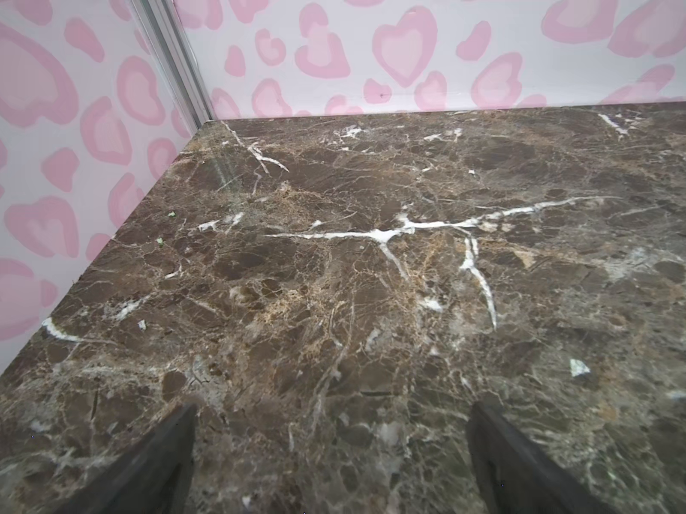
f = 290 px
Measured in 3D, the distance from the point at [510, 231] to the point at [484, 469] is 0.18 meters.
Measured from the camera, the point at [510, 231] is 0.23 meters away.
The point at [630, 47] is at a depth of 0.32 meters.
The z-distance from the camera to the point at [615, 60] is 0.33 meters.
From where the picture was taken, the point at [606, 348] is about 0.17 meters away.
